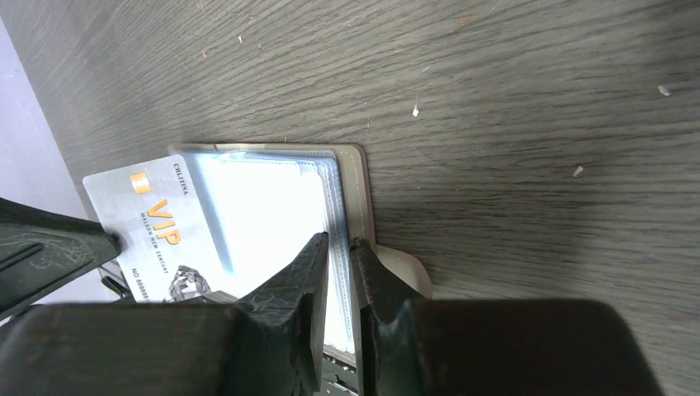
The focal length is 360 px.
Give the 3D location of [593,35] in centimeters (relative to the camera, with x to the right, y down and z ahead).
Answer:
(5.6, -3.8, 8.0)

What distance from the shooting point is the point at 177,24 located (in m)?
0.19

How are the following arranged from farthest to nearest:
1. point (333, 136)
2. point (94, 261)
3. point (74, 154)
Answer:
point (74, 154) → point (94, 261) → point (333, 136)

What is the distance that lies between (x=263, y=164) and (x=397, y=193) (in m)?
0.07

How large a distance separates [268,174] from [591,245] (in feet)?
0.41

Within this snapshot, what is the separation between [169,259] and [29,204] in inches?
20.05

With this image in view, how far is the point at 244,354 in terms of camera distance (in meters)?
0.04

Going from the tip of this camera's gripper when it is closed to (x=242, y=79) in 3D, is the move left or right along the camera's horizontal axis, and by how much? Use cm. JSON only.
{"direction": "left", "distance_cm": 4.7}

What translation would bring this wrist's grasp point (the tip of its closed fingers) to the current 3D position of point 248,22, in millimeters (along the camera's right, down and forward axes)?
(-39, -96, 4)

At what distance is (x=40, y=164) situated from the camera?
544 millimetres

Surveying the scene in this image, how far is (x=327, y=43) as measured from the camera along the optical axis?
0.13m

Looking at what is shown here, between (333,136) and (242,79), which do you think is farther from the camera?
(242,79)

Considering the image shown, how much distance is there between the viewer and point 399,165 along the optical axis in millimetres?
128

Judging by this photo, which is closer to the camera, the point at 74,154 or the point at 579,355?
the point at 579,355

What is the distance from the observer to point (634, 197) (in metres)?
0.09

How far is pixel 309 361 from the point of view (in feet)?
0.27

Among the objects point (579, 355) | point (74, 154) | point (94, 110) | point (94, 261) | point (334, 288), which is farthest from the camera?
point (74, 154)

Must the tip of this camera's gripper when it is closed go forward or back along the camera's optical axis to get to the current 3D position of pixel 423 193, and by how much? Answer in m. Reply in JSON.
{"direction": "back", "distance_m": 0.025}

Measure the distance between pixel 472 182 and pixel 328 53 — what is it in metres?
0.07

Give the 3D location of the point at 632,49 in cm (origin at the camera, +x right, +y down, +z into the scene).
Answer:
(6.2, -3.3, 7.6)

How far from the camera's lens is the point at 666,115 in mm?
76

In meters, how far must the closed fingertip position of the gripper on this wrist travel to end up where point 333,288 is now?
0.03

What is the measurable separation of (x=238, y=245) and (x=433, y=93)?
0.465 feet

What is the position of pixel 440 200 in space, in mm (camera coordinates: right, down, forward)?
(32, -1, 121)

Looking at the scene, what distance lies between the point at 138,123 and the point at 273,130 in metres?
0.17

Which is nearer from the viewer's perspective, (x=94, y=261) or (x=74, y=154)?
(x=94, y=261)

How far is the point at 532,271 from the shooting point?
108mm
